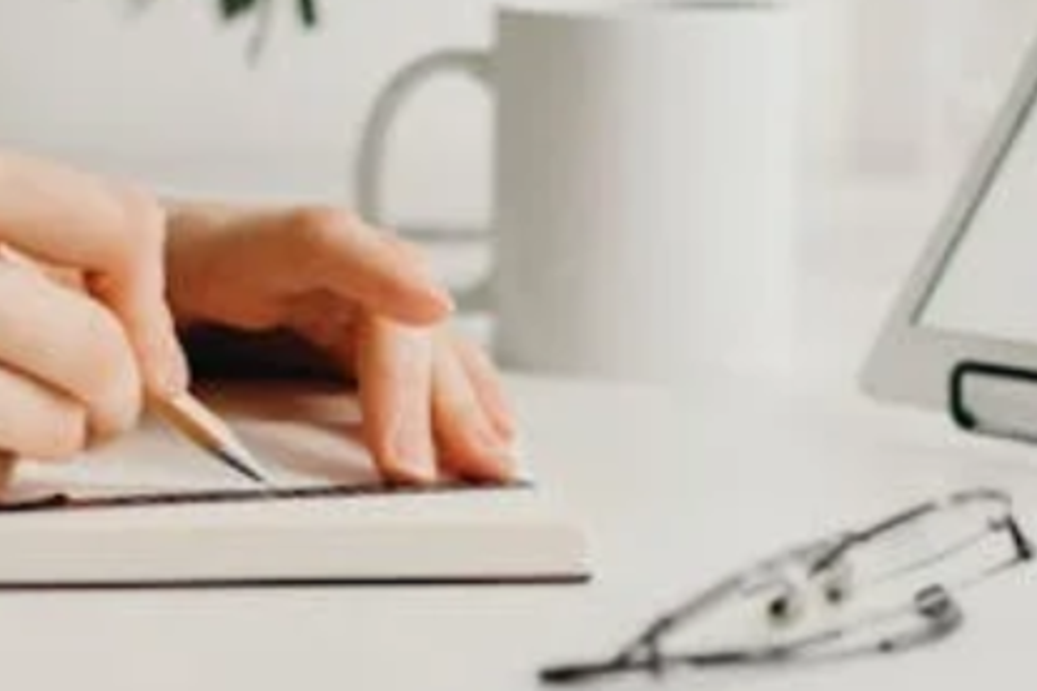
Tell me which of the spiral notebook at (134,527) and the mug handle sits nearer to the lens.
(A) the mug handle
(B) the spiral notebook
(B) the spiral notebook
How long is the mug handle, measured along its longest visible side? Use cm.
6 cm.
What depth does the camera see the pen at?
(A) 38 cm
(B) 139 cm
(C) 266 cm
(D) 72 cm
(B) 139 cm
